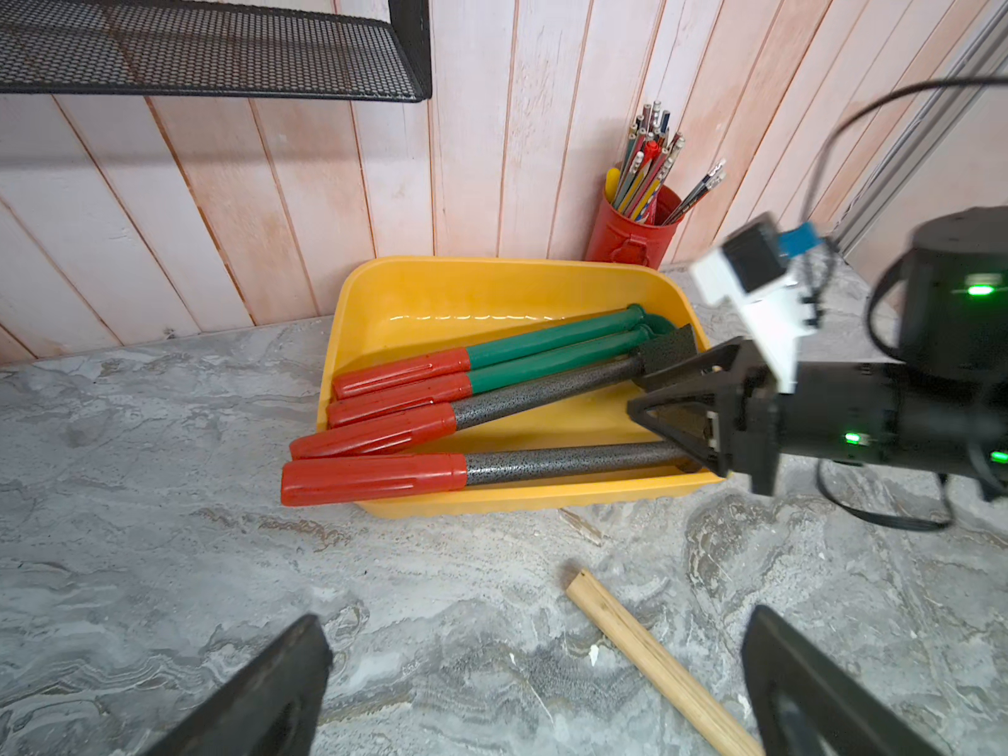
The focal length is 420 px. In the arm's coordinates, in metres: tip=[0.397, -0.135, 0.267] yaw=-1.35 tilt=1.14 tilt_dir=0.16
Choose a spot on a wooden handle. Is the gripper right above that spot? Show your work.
Wooden handle: pixel (589, 594)
Spot straight below the gripper: (484, 703)
Gap right in the image ~ 0.075 m
Gap up in the image ~ 0.064 m
Image right, in the arm's axes = (cos(yaw), sin(yaw)) = (cos(-1.35), sin(-1.35)) = (0.219, -0.976)
Image up, in the arm's axes = (-sin(yaw), cos(yaw)) = (0.976, 0.219)
Move = gap right * image right + gap up * image up = 0.075 * (0.219, -0.976) + 0.064 * (0.976, 0.219) = (0.079, -0.059) m
New position = tip + move = (0.397, -0.135) + (0.079, -0.059) = (0.476, -0.194) m
Distance to move = sqrt(0.079**2 + (-0.059)**2) = 0.099 m
Lined up (within 0.02 m)? 0.099 >= 0.02, so no
